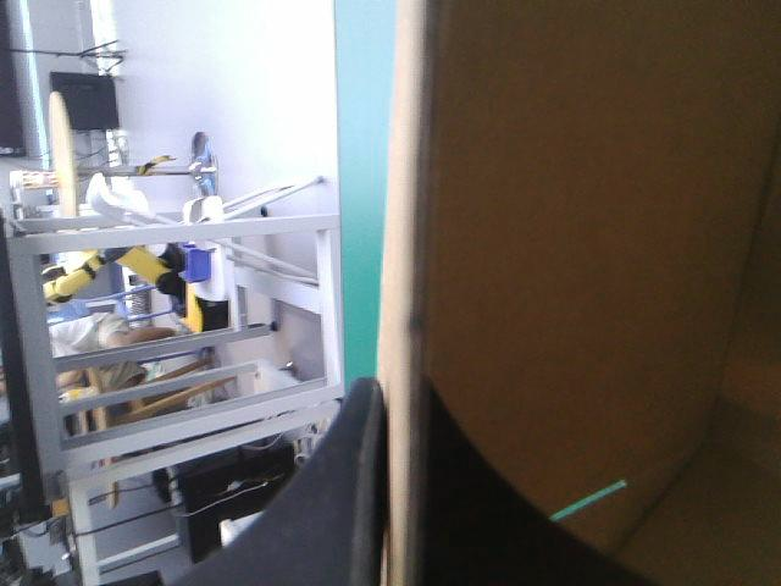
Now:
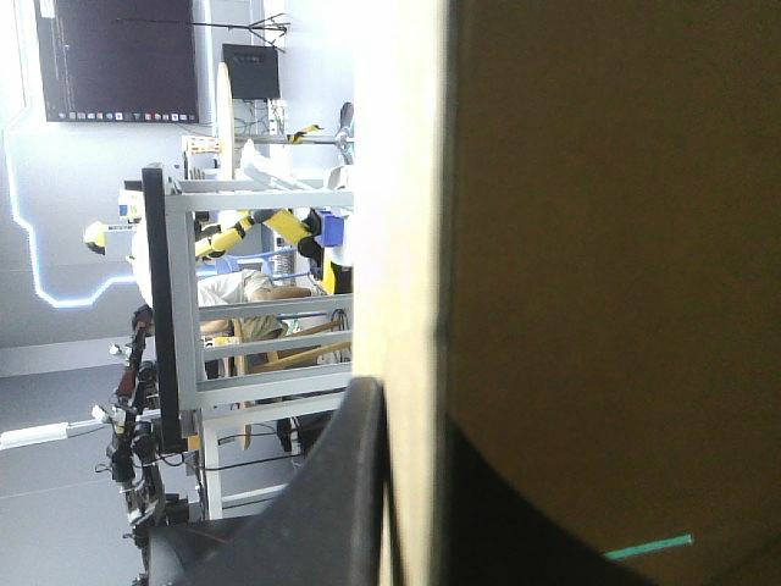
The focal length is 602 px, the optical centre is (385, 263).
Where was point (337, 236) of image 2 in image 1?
[204, 270]
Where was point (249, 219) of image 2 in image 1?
[99, 258]
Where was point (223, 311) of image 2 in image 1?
[77, 361]
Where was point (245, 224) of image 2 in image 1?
[95, 263]
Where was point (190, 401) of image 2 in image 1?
[54, 461]
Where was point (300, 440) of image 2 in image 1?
[181, 488]
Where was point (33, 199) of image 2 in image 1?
out of view
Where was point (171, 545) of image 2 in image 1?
out of view
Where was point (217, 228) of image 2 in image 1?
[61, 271]
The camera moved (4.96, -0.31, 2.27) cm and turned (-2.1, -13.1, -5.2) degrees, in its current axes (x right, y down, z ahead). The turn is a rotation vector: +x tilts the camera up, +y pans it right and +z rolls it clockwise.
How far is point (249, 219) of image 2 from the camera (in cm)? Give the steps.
In image 1: (99, 258)
Lens distortion: small
Corrected for the turn = (99, 258) rotated by (2.1, 13.1, 5.2) degrees = (256, 219)
Shift in x = 256 - 249 = 7 px, too small to triangulate
Estimated depth ≈ 535.8 cm
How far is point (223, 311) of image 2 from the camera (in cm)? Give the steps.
In image 1: (77, 361)
Lens distortion: small
Corrected for the turn = (77, 361) rotated by (2.1, 13.1, 5.2) degrees = (230, 311)
Shift in x = 230 - 223 = 7 px, too small to triangulate
Estimated depth ≈ 348.3 cm
